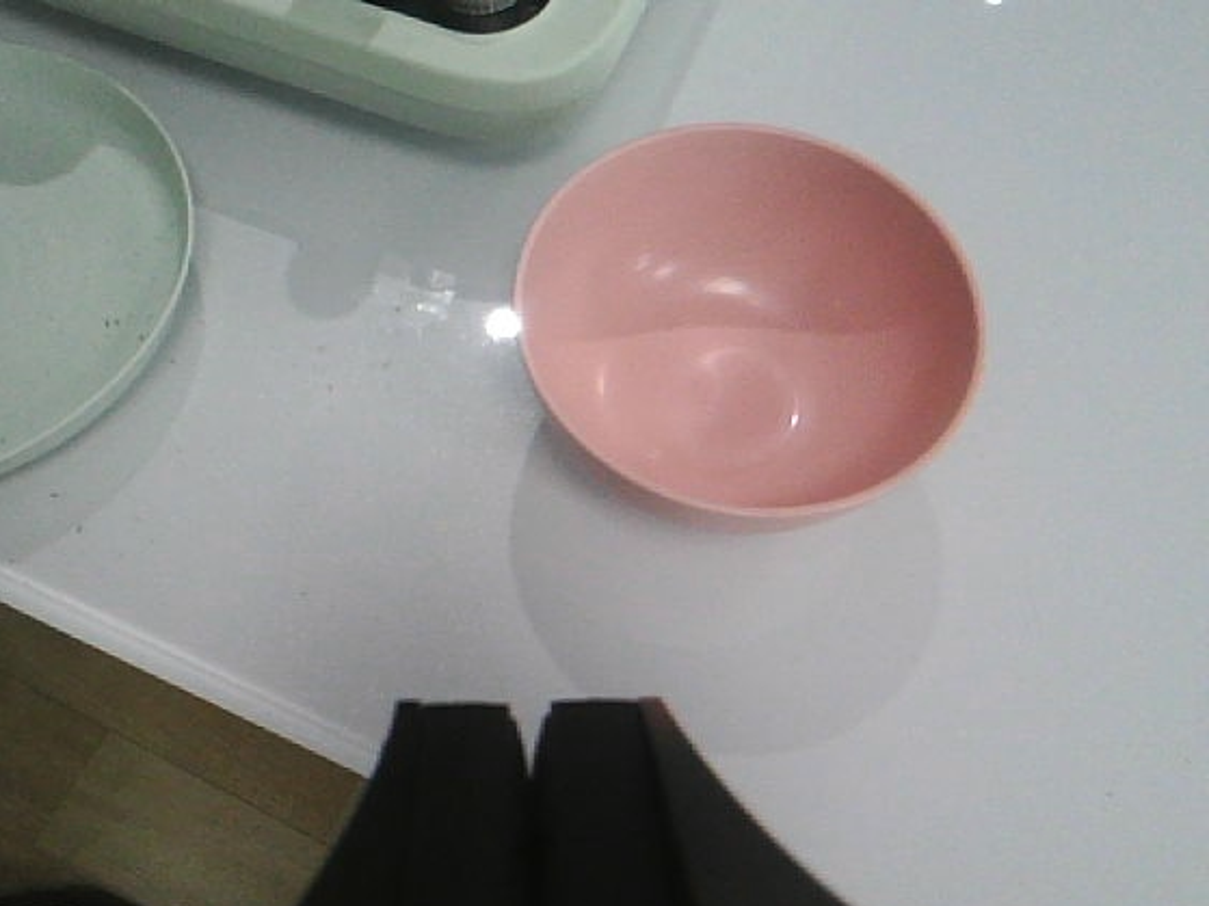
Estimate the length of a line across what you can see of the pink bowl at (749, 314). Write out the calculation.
Actual size ≈ 13.2 cm
Edge pixels: (527, 247), (970, 395)
Size in pixels = √((970 − 527)² + (395 − 247)²) = 467 px
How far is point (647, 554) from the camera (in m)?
0.339
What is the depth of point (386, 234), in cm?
38.8
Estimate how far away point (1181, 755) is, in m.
0.313
